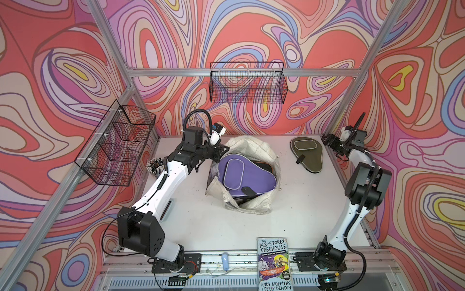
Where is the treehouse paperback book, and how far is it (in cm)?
(275, 250), 75.8 cm
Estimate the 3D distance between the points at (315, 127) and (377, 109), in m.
0.421
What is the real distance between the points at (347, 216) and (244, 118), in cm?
77.7
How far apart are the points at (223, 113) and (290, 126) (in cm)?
46.5
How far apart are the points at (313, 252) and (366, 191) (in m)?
0.409
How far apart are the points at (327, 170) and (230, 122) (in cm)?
66.7
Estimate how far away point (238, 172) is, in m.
0.811
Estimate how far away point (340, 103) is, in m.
1.061
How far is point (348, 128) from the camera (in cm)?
91.3
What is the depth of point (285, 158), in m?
1.110
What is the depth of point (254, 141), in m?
0.824
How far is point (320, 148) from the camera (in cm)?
112.8
